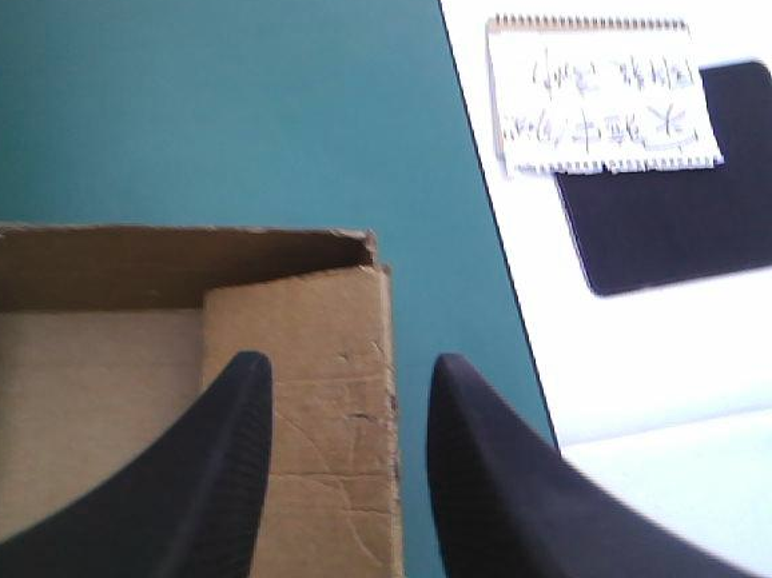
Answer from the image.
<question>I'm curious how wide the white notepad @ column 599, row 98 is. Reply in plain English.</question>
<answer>In reality, the white notepad @ column 599, row 98 is 0.151 m wide.</answer>
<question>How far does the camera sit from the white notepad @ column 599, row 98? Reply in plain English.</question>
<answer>The camera is separated from the white notepad @ column 599, row 98 by 0.467 m.</answer>
